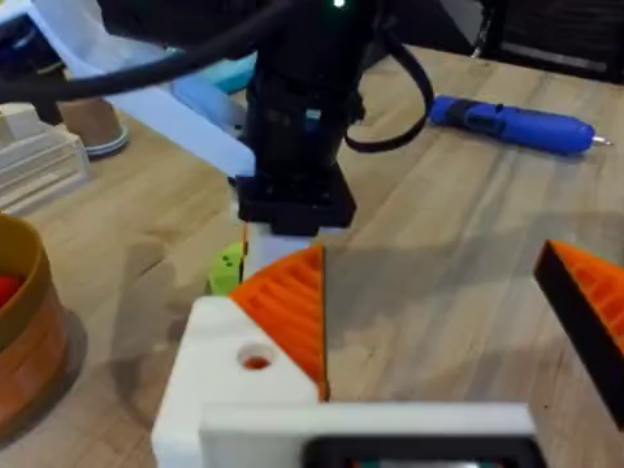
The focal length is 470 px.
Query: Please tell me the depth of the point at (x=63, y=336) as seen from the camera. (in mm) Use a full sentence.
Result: The camera is separated from the point at (x=63, y=336) by 320 mm.
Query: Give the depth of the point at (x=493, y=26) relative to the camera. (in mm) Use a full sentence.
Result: Seen from the camera, the point at (x=493, y=26) lies at a depth of 1683 mm.
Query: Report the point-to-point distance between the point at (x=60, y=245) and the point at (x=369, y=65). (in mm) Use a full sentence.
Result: The point at (x=60, y=245) and the point at (x=369, y=65) are 595 mm apart.
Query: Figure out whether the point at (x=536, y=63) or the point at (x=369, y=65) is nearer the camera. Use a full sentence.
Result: Depth-wise, of the point at (x=369, y=65) and the point at (x=536, y=63), the nearer is the point at (x=369, y=65).
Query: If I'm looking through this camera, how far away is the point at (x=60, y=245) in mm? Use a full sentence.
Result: From the viewpoint of this photo, the point at (x=60, y=245) is 447 mm away.
